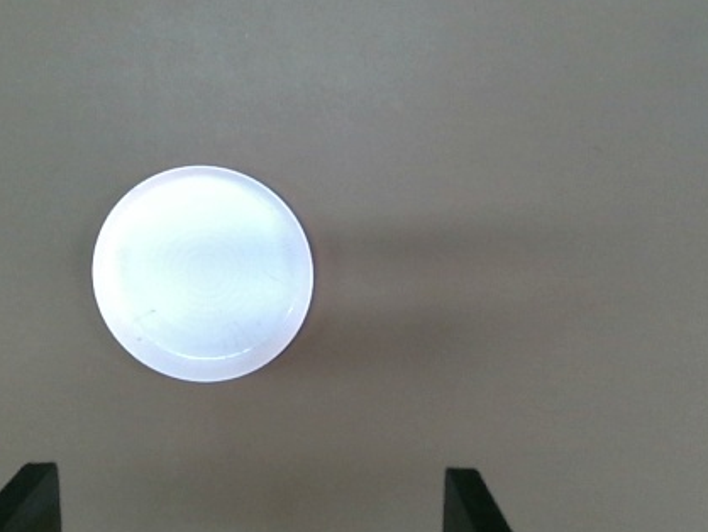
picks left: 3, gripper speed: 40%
Estimate the distance between the camera and the white plate near (204, 271). Answer: The depth is 54.9 cm.
Depth to the spot at (90, 427), please. Answer: Close to 57.3 cm.
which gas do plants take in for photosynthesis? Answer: Carbon dioxide
The spot at (356, 299) — depth? Answer: Close to 56.9 cm.
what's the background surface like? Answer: It's a plain, flat grey-brown surface.
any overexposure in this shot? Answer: Yes, on the round white object
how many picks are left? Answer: 3 picks
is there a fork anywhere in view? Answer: No
